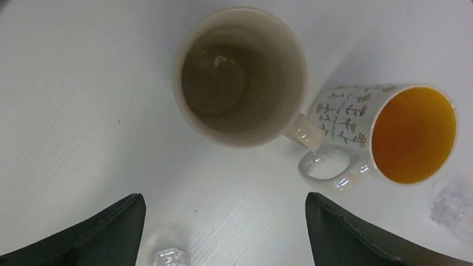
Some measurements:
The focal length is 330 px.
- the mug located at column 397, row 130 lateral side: right
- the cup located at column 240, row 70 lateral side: right
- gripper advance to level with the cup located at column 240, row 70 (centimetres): 20.8
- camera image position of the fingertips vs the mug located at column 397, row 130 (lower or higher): lower
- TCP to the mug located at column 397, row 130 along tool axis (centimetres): 14.8
